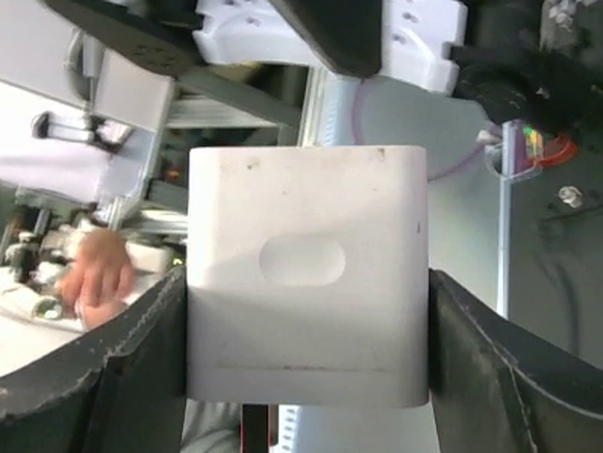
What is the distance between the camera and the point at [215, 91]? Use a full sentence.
The estimated depth of the point at [215, 91] from the camera is 2403 mm.
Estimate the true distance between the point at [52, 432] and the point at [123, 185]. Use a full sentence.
Taking depth into account, the point at [52, 432] and the point at [123, 185] are 2592 mm apart.
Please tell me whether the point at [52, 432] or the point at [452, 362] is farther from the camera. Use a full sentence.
Between the point at [52, 432] and the point at [452, 362], the greater distance from the camera belongs to the point at [452, 362].
